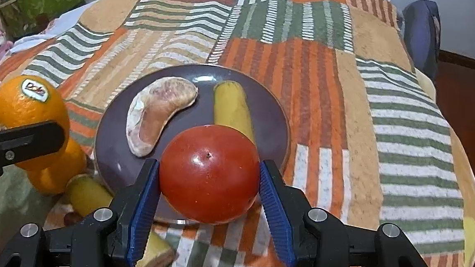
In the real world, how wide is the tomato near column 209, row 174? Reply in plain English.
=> Approximately 0.04 m.
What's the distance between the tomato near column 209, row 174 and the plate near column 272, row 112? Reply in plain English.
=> I get 0.17 m.
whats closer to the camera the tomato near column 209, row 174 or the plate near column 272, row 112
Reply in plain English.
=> The tomato sits closer.
